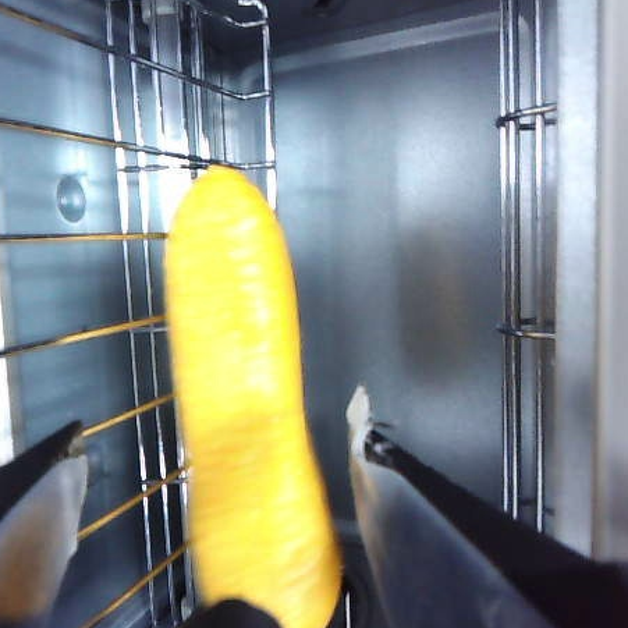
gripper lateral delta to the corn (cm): right 0.5
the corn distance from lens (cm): 12.8
